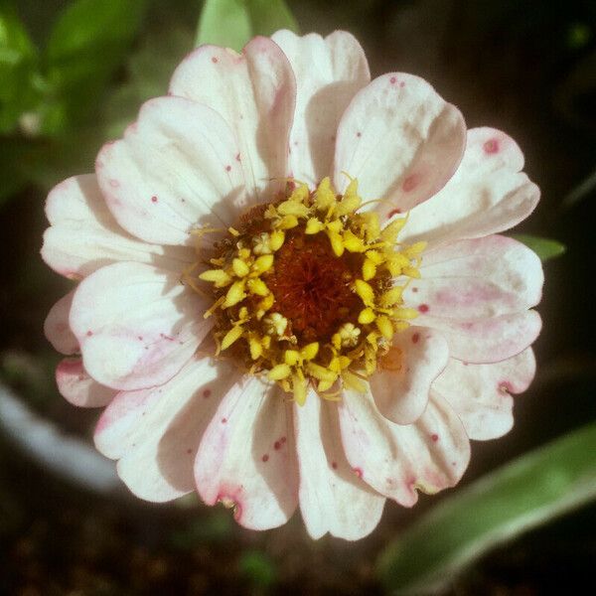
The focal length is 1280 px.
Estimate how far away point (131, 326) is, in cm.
14.5
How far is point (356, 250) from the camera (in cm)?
14.8
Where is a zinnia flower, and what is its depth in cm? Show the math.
Position in the image: (296, 285)
Endpoints: (58, 384), (534, 186)
Apparent size = sqrt((534 - 58)^2 + (384 - 186)^2) = 516 px
Physical size: about 6.0 cm
Depth = focal length * physical size / apparent size = 1280 * 6.0 / 516 = 14.9 cm
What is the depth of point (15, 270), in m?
0.22
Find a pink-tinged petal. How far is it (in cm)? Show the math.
Position in the image: (245, 104)
Endpoints: (218, 47), (283, 184)
Apparent size = sqrt((283 - 218)^2 + (184 - 47)^2) = 152 px
Physical size: about 1.7 cm
Depth = focal length * physical size / apparent size = 1280 * 1.7 / 152 = 14.3 cm
